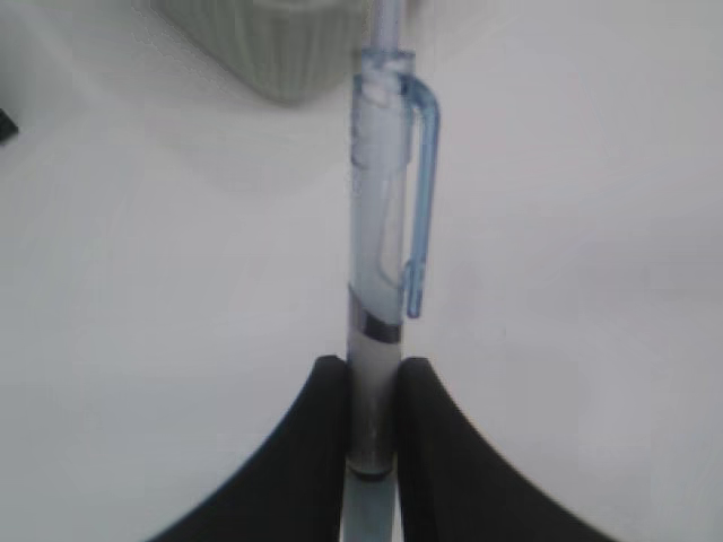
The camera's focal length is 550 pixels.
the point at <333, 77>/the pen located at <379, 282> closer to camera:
the pen located at <379, 282>
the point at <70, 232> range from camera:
26.3 centimetres
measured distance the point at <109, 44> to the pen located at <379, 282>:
25.0 centimetres
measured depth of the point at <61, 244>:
26.1 centimetres
